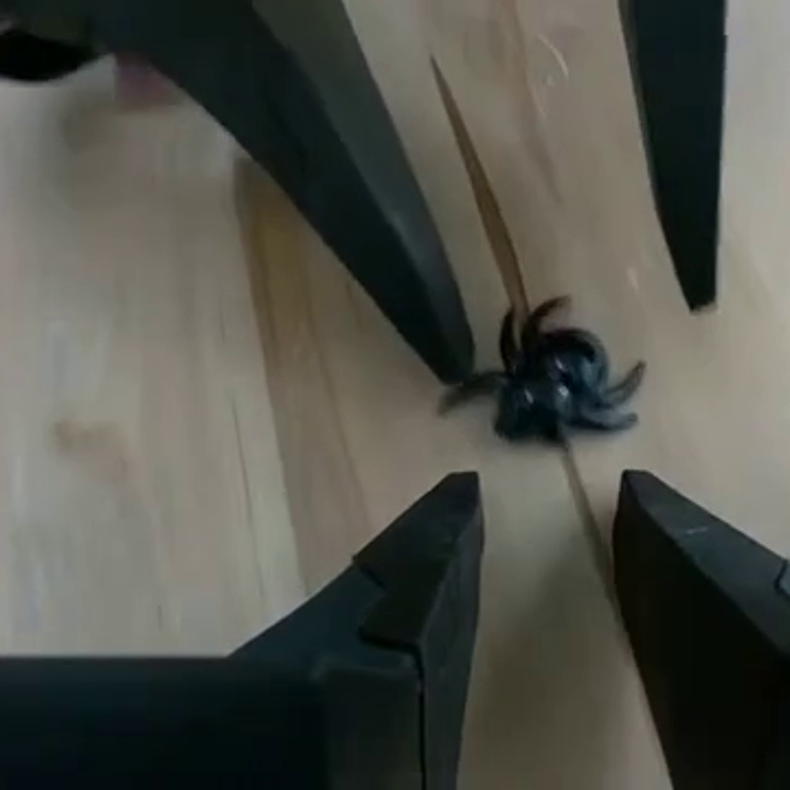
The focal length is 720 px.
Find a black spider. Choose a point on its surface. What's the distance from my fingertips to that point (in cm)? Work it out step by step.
Where the fingertips would meet: pixel (559, 517), depth ≈ 10.9 cm
Black spider: pixel (554, 387), depth ≈ 11.6 cm
Forward = object depth - fingertip depth = 11.6 - 10.9 = 0.7 cm
Right of the fingertips ≈ 0.0 cm
Down from the fingertips ≈ -2.0 cm
Total distance = sqrt(forward^2 + right^2 + down^2) = sqrt(0.7^2 + 0.0^2 + (-2.0)^2) = 2.1 cm
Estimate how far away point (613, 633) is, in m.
0.10
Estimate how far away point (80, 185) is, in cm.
13.7
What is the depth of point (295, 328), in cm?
12.4
